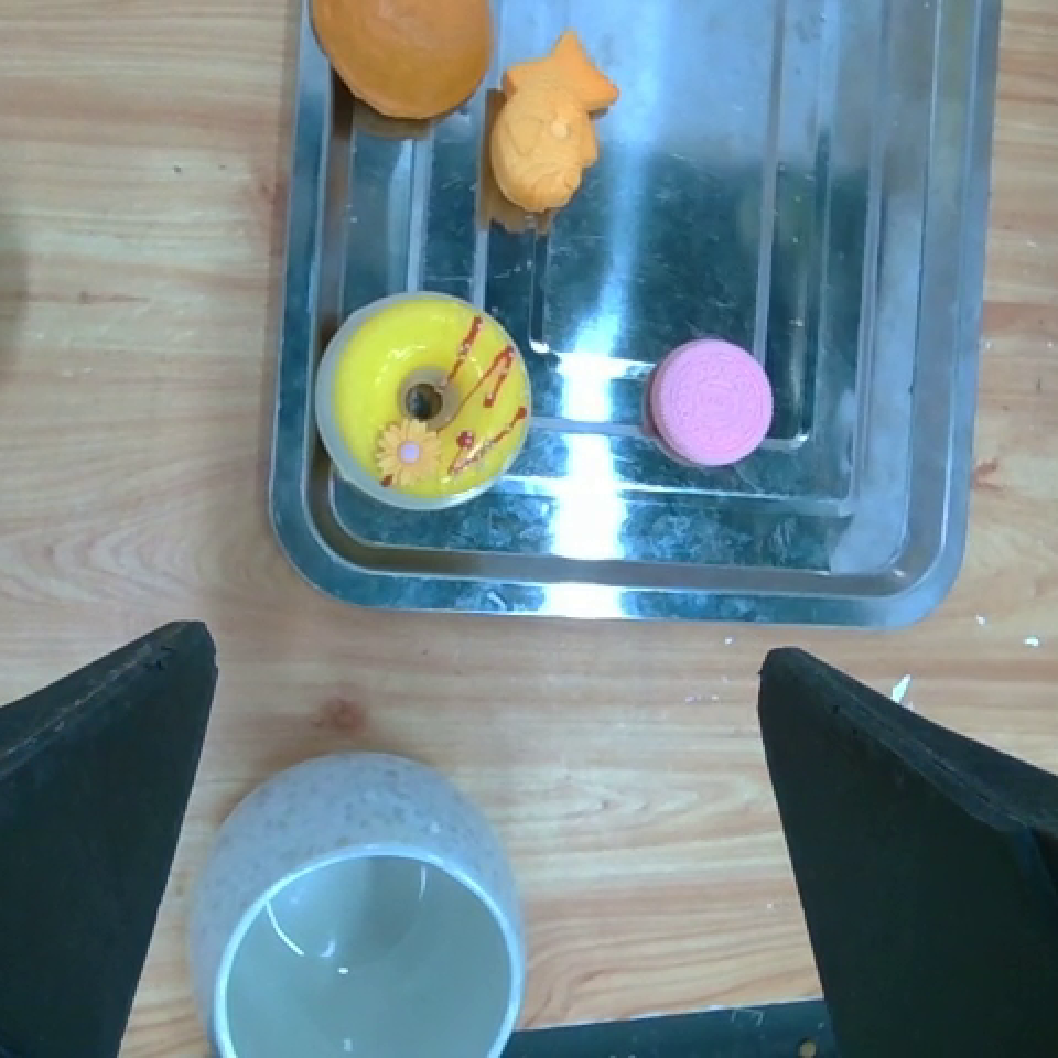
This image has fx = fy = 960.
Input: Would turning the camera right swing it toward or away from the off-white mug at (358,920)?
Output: away from
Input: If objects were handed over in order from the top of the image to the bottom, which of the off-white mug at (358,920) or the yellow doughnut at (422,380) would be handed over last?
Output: the off-white mug
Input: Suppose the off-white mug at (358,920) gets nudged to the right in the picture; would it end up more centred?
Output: yes
